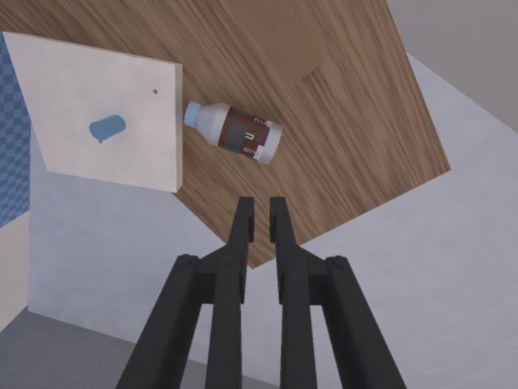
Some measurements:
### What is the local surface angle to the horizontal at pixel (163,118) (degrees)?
0

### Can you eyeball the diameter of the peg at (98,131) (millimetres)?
22

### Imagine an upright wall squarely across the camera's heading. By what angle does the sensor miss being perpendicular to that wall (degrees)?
30

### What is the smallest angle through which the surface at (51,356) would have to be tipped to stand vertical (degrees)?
0

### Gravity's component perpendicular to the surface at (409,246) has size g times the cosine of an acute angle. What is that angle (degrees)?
0

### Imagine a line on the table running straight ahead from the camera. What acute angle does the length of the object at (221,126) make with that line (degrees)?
74

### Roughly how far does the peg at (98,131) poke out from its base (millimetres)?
38

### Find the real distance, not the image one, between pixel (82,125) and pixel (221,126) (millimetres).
193

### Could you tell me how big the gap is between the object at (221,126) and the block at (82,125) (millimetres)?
14

